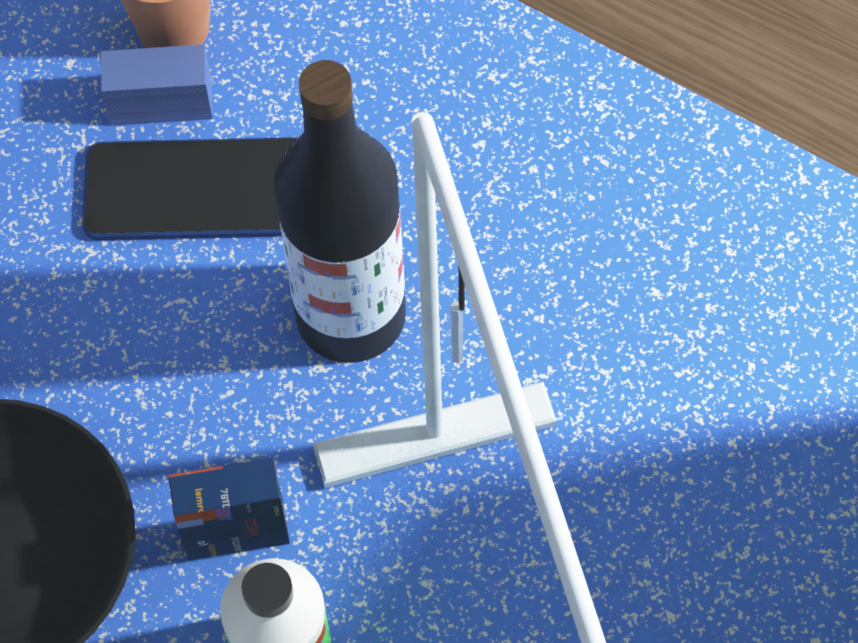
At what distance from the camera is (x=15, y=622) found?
1.471 m

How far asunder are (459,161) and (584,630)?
641mm

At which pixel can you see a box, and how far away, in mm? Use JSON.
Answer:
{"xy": [229, 509], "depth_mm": 1422}

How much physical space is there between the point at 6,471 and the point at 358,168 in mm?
340

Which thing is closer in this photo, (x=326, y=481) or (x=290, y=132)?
(x=326, y=481)

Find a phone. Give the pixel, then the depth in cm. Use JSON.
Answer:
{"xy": [182, 188], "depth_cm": 160.2}

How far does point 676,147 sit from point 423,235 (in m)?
0.415

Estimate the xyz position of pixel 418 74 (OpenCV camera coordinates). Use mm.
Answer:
(-7, -179, 1649)

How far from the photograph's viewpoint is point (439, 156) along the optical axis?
1.137 m

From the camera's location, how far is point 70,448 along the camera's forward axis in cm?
149.3

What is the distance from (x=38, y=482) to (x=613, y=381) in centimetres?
38.9

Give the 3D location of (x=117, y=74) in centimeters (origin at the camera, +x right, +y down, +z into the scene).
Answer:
(-21.8, -17.3, 159.8)

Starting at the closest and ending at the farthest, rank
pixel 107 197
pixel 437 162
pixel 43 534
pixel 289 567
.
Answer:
1. pixel 437 162
2. pixel 289 567
3. pixel 43 534
4. pixel 107 197

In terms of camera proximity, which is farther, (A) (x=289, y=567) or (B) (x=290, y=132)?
(B) (x=290, y=132)

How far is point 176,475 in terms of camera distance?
1.427 m

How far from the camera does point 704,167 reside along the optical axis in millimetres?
1612

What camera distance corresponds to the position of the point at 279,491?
4.666 feet

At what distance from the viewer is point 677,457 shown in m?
1.517

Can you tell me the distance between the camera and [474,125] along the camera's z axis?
1.630m
